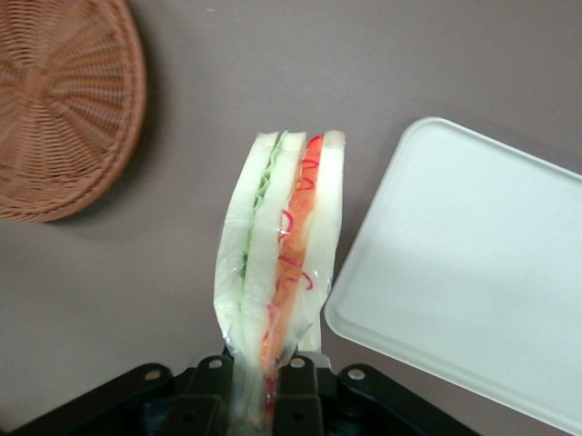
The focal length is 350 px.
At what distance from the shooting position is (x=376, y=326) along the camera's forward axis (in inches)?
16.30

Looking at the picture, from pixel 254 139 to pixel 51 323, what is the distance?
365 millimetres

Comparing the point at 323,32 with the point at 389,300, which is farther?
the point at 389,300

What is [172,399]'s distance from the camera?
0.106m

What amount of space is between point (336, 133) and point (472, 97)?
256 millimetres

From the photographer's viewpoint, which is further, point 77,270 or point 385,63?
point 77,270

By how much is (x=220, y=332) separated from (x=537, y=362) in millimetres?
375

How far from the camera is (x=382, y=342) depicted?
0.416 m

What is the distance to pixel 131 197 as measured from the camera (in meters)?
0.418

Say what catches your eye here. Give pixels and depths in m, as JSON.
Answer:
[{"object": "sandwich", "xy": [284, 246], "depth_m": 0.135}, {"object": "basket", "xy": [64, 101], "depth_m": 0.390}, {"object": "tray", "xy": [473, 273], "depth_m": 0.392}]

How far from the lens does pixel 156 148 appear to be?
40.3 centimetres

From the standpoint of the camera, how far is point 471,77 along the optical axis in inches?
14.09

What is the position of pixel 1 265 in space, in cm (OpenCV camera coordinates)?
(-37.9, 5.6, 45.5)

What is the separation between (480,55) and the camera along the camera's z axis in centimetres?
35.3

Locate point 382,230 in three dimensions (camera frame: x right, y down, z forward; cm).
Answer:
(9.9, 0.8, 39.4)

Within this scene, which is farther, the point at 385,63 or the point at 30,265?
the point at 30,265

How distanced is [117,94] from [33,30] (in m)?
0.111

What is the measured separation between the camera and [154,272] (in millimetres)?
434
